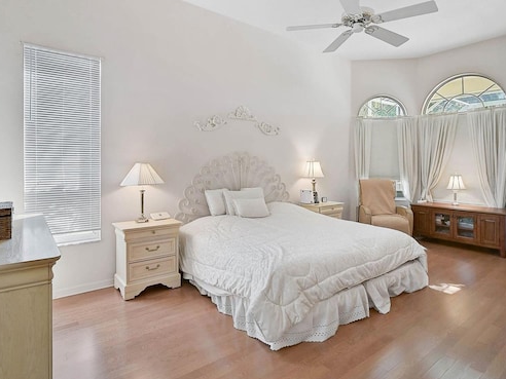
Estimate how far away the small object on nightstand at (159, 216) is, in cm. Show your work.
Edges: (150, 217), (170, 214)
Actual size ≈ 23.4 cm
Size in the image = √((170 - 150)² + (217 - 214)²) = 20 px
Focal length ≈ 320 px
Depth = focal length × actual size / size in the image = 320 × 23.4 / 20 = 374.4 cm
